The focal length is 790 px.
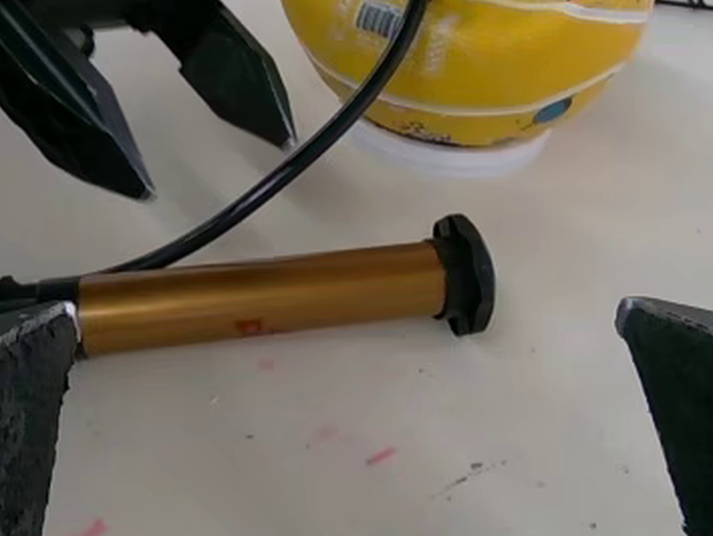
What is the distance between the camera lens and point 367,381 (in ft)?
0.928

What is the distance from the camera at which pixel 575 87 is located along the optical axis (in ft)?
1.125

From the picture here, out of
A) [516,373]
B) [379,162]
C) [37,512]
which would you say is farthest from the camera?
[379,162]

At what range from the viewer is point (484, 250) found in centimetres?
29.2

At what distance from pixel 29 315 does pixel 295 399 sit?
7.48 inches

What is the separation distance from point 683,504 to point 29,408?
74 millimetres

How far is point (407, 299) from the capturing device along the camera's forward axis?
0.956 feet

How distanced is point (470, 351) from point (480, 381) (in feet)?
0.048

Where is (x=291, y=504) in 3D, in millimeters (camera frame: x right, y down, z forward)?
(-20, 73, 241)

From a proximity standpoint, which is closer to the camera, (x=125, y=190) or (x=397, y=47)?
(x=125, y=190)

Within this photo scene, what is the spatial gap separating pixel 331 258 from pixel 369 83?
0.224ft

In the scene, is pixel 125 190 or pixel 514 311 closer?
pixel 125 190

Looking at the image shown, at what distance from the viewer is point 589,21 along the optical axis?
32.0cm

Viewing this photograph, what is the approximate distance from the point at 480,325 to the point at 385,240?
0.217 ft

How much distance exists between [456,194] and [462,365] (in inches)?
4.26

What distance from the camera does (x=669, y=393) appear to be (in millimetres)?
95

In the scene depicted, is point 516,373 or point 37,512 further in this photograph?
point 516,373

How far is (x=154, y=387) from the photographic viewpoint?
0.879 feet

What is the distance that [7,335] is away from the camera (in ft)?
0.253

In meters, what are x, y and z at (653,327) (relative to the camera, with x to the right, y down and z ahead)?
(0.036, 0.007, 0.099)

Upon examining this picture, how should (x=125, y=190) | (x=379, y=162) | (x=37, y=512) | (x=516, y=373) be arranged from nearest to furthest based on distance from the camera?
(x=37, y=512) → (x=125, y=190) → (x=516, y=373) → (x=379, y=162)

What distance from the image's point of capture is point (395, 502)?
246 mm

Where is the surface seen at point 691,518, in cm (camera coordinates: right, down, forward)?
(3.7, 2.8, 9.1)
